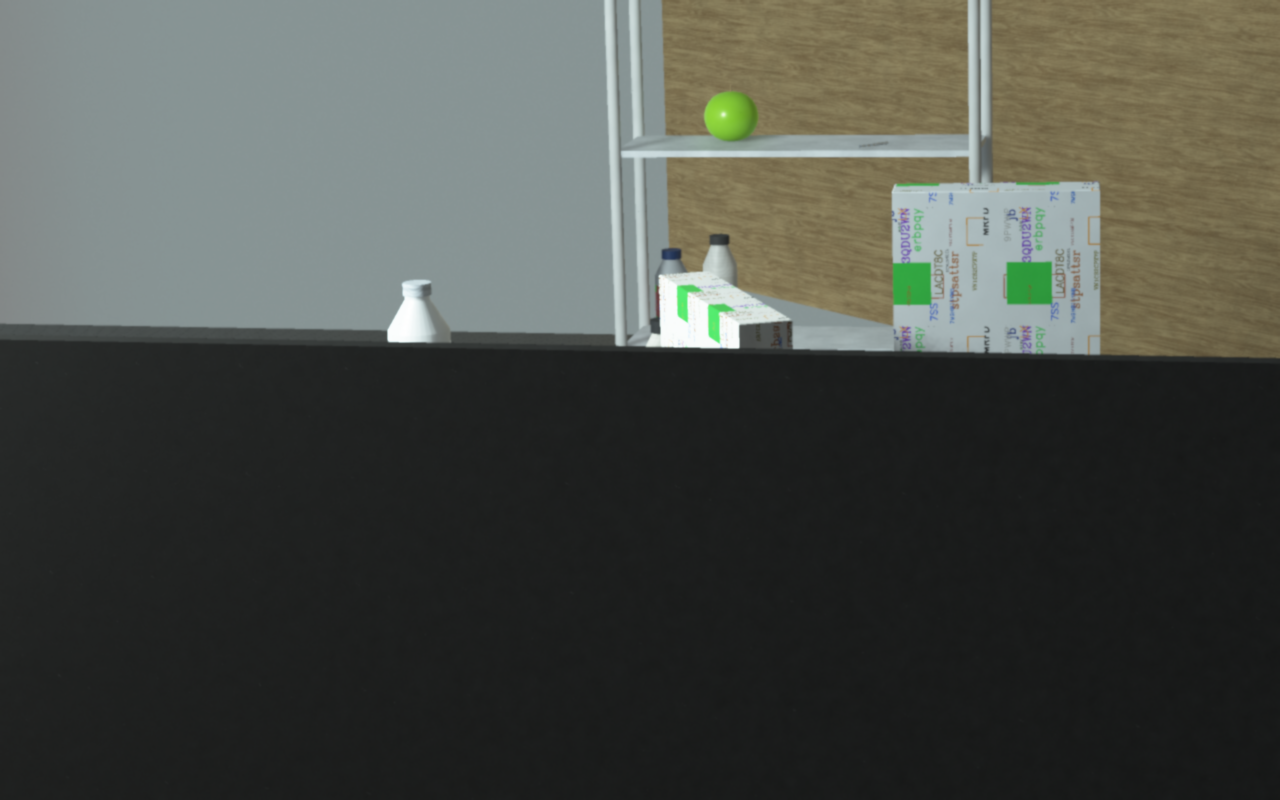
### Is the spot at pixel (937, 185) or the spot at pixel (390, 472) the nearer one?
the spot at pixel (390, 472)

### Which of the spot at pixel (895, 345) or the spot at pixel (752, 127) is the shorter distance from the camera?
the spot at pixel (895, 345)

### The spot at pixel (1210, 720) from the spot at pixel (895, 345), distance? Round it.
78 cm

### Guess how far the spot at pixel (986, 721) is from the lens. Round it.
235 cm

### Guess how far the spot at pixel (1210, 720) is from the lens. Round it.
231 cm

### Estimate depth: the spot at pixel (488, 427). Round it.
239 cm

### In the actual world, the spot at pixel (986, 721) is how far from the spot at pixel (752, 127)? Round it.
225 cm

